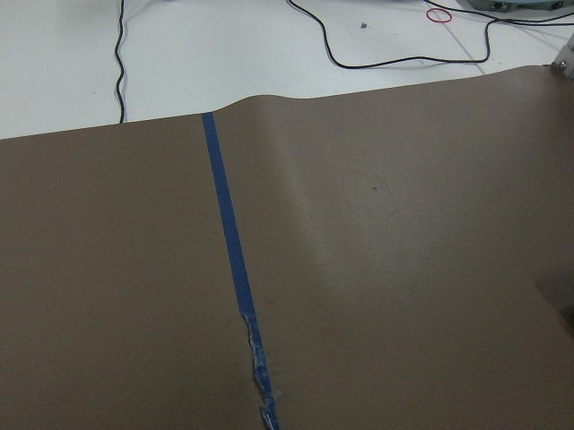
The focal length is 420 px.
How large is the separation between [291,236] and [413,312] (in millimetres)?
100

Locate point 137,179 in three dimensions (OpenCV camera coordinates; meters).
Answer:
(-0.120, -0.030, 0.335)

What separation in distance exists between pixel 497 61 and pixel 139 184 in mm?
563

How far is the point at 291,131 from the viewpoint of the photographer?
37.2 centimetres

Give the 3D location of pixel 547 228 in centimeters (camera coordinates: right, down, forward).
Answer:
(20.1, 0.9, 32.2)

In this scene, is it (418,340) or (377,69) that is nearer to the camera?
(418,340)

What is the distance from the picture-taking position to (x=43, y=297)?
27.6cm

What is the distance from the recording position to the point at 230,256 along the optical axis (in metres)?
0.299

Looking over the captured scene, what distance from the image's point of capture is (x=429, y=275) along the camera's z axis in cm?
29.5

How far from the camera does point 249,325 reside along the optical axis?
0.889ft

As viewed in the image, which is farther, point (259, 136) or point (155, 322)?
point (259, 136)

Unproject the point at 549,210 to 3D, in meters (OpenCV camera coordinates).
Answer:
(0.209, -0.006, 0.333)

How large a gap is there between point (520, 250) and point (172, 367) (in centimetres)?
25.8

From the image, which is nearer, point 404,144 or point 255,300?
point 255,300

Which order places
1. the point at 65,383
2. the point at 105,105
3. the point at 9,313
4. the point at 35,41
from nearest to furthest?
the point at 65,383, the point at 9,313, the point at 105,105, the point at 35,41

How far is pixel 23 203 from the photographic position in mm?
317

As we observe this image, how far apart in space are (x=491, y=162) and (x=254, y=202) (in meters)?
0.207

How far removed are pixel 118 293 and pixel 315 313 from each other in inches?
5.21

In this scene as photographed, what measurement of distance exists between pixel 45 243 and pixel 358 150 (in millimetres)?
256

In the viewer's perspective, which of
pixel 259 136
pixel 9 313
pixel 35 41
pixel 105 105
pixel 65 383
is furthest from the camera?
pixel 35 41

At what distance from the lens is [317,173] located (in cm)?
34.5

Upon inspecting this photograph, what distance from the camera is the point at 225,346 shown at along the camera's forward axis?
26.3cm

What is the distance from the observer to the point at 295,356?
261 mm
